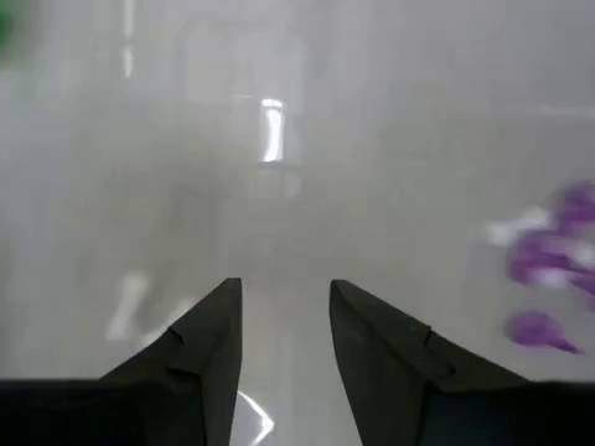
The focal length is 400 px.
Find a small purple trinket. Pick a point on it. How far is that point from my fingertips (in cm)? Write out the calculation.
Where the fingertips would meet: at (288, 296), depth ≈ 11.0 cm
Small purple trinket: at (533, 328), depth ≈ 16.7 cm
Ahead = object depth − fingertip depth = 16.7 − 11.0 = 5.7 cm
Right of the fingertips ≈ 10.8 cm
Down from the fingertips ≈ 2.4 cm
Straight-line distance = √(ahead² + right² + down²) = √(5.7² + 10.8² + 2.4²) = 12.4 cm
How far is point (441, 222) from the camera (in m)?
0.16
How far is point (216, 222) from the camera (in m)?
0.14
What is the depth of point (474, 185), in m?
0.15
